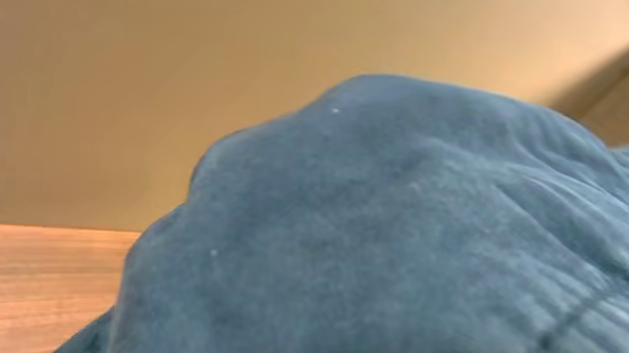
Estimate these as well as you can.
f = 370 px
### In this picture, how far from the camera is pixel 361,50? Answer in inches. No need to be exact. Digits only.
23

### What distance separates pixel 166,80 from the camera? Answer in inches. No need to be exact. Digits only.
20

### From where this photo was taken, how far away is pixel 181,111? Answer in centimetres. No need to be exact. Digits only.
55

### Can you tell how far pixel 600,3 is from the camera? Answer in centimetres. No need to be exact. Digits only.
67

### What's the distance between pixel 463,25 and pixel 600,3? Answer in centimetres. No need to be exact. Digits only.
27

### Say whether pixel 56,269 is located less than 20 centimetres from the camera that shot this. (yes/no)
No

